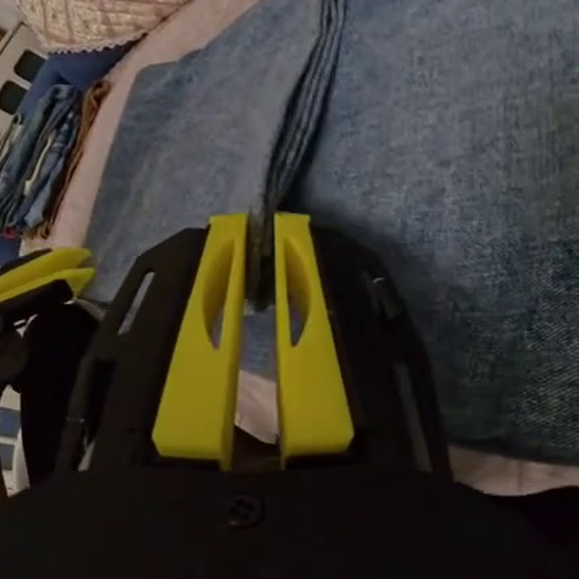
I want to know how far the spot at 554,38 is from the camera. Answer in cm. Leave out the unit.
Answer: 17.7
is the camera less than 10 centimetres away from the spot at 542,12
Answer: no
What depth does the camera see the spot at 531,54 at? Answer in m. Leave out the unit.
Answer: 0.190
